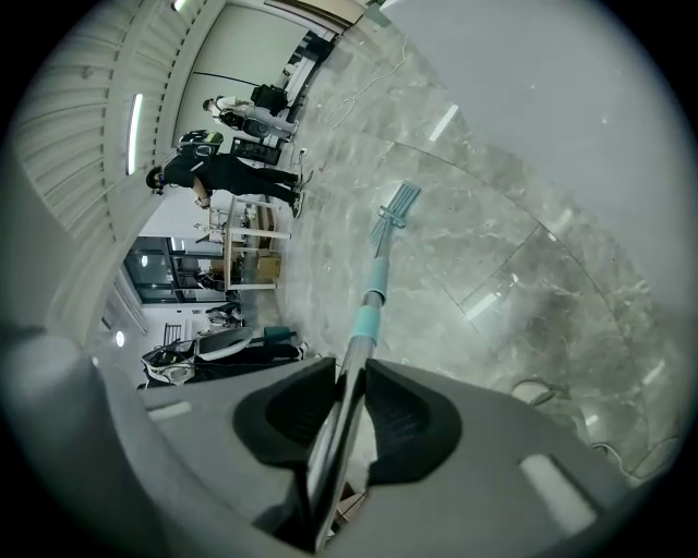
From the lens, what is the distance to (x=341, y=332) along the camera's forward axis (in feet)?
3.642

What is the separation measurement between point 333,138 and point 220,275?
532.8cm

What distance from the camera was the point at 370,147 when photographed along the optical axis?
0.907m

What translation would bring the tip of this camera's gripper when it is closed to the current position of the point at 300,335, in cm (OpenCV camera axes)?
(-52.0, 57.8, 157.8)

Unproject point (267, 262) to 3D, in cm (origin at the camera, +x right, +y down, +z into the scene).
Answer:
(-117.1, -20.9, 222.2)

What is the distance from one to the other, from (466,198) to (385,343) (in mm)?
750

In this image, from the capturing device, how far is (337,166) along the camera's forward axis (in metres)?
1.198

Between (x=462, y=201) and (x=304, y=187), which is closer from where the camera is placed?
(x=462, y=201)

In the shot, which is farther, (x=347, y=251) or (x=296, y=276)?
(x=296, y=276)

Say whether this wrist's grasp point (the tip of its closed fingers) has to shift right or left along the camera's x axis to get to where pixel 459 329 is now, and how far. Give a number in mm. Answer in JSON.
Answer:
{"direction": "right", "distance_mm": 417}

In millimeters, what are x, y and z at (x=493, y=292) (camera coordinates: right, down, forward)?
(480, 53, 447)

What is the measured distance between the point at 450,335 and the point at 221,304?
633.5 cm

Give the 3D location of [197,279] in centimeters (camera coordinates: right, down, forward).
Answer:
(-495.8, 9.5, 428.6)

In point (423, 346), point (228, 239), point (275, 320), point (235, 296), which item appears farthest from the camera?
point (235, 296)

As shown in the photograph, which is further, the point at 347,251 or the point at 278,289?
the point at 278,289

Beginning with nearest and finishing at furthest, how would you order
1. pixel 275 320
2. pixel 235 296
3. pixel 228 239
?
pixel 228 239
pixel 275 320
pixel 235 296

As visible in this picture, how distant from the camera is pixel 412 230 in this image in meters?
0.701

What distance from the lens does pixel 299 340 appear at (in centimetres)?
170.8

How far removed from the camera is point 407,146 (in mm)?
698

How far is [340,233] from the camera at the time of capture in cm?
113.9

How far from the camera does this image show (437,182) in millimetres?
595

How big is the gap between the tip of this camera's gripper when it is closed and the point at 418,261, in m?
0.661

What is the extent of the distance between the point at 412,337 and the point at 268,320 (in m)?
2.183

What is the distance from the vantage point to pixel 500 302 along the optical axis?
42.8 centimetres

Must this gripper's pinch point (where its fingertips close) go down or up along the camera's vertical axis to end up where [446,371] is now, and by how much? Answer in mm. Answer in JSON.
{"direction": "down", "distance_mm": 326}

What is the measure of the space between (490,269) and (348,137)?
1.354 meters

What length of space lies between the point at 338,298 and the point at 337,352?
40.7 cm
